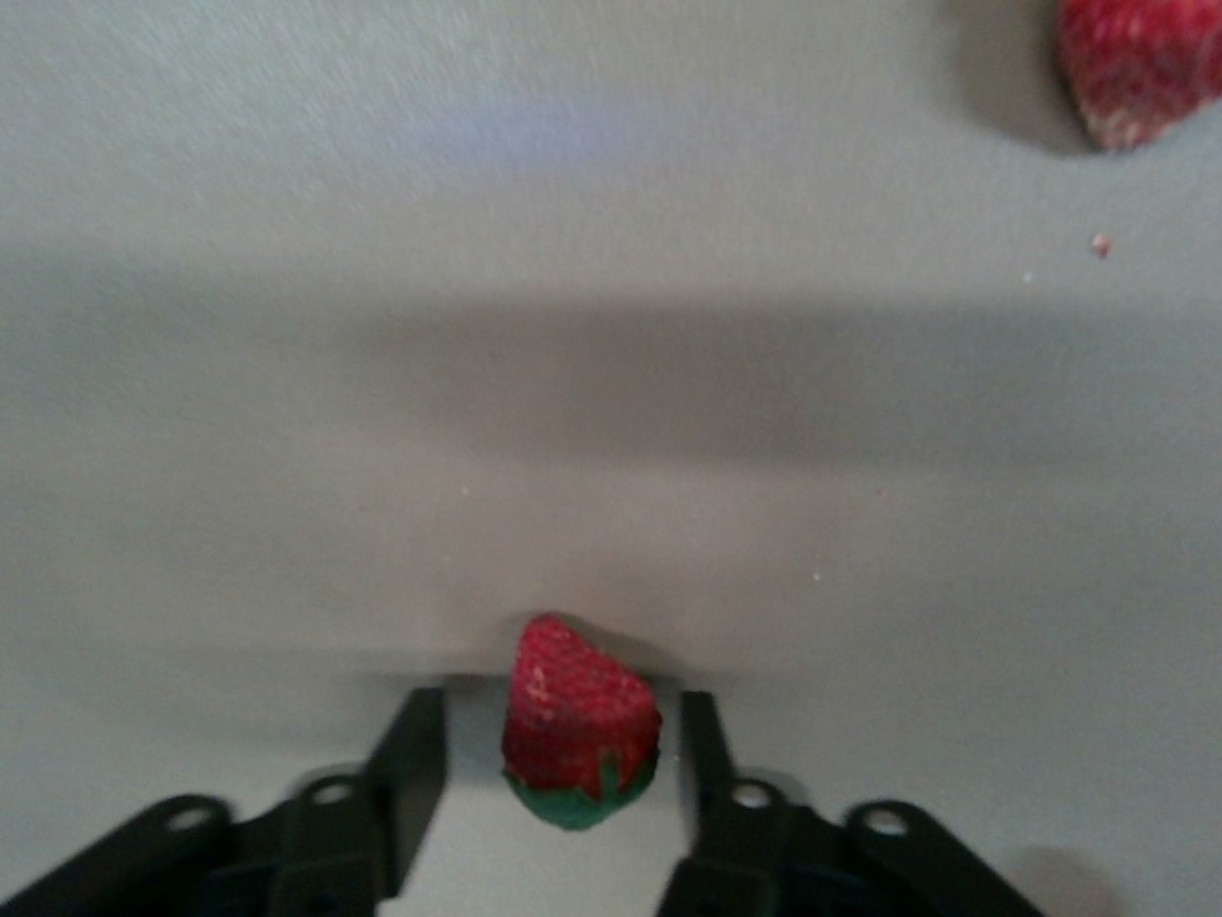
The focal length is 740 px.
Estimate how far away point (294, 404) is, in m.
0.131
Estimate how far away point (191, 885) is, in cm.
10.0
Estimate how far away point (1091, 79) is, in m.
0.108
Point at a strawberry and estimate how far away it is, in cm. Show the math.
Pixel: (579, 738)
Edges: (568, 829), (593, 649)
Apparent size = √((593 − 568)² + (829 − 649)²) = 182 px
Physical size ≈ 3.5 cm
Depth = focal length × physical size / apparent size = 740 × 3.5 / 182 = 14.2 cm
